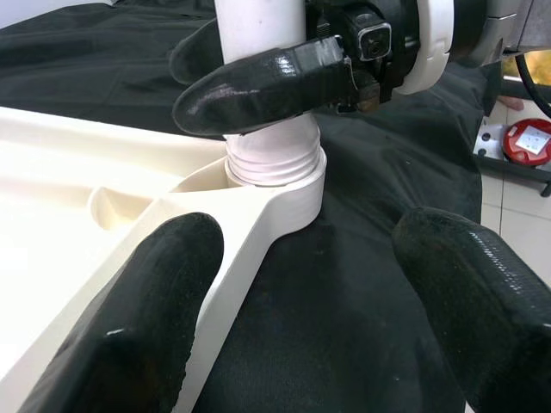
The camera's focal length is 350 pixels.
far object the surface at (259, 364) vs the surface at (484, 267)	The surface at (259, 364)
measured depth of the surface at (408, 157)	25 cm
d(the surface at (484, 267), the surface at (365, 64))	9 cm
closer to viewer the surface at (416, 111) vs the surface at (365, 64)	The surface at (365, 64)
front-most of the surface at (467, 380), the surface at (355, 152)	The surface at (467, 380)
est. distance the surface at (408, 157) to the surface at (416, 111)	7 cm
